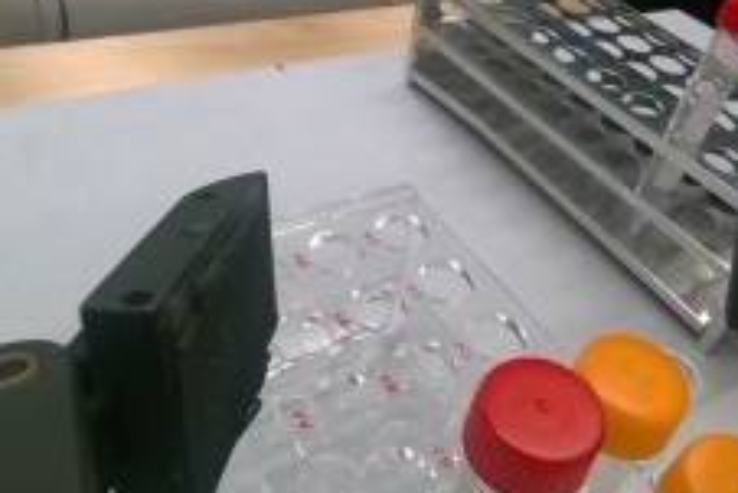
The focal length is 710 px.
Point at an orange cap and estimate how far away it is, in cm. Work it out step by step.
Position in the image: (635, 377)
Edge pixels: (618, 334), (656, 453)
Size in pixels = √((656 − 618)² + (453 − 334)²) = 125 px
True size ≈ 2.1 cm
Depth = focal length × true size / size in pixels = 710 × 2.1 / 125 = 11.9 cm
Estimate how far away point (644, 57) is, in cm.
36.2
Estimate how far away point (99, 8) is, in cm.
191.7
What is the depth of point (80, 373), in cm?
6.8
